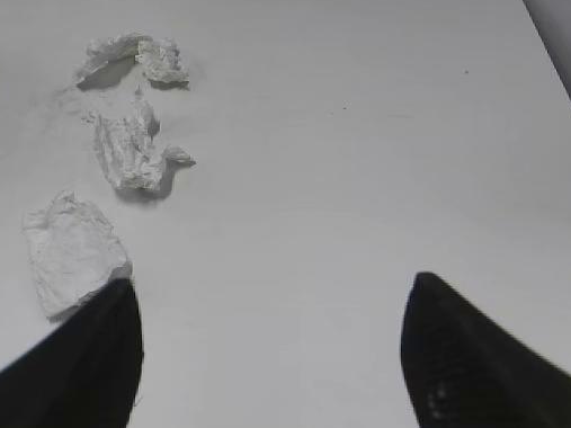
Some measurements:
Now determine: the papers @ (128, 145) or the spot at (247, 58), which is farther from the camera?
spot at (247, 58)
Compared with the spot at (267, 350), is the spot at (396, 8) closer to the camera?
no
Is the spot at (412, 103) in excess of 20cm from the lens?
yes
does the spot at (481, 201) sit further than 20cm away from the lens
yes
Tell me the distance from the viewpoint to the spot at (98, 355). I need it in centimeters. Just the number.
9.4
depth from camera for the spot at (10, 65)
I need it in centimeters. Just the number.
46.9
